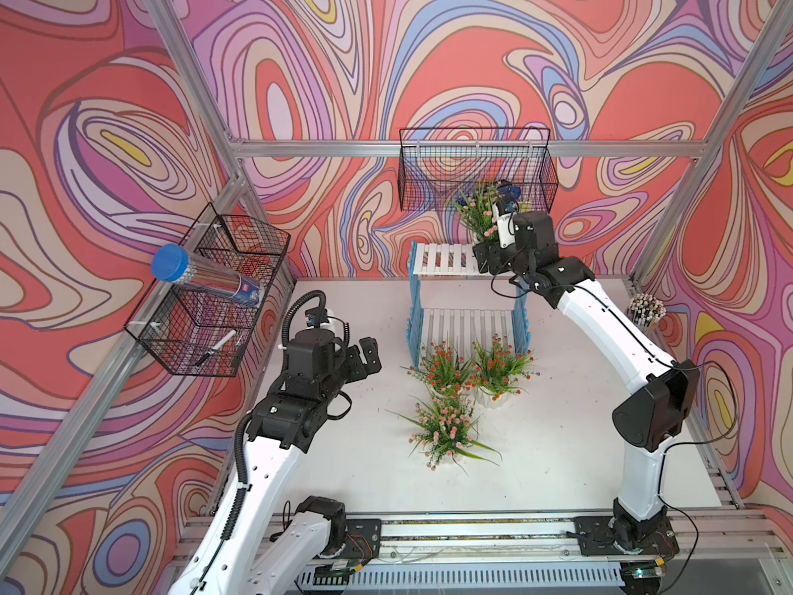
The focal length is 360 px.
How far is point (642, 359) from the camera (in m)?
0.51
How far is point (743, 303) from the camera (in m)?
0.82
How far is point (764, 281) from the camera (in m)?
0.76
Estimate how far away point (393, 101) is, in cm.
85.5
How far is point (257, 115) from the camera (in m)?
0.86
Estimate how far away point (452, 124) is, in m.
0.90
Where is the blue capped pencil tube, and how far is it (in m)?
(199, 273), 0.663 m
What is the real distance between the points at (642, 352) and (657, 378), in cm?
4.1
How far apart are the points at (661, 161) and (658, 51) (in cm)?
27.1
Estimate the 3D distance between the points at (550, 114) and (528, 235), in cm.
45.6
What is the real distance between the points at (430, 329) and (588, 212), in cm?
58.5
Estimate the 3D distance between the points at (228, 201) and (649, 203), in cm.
113.0
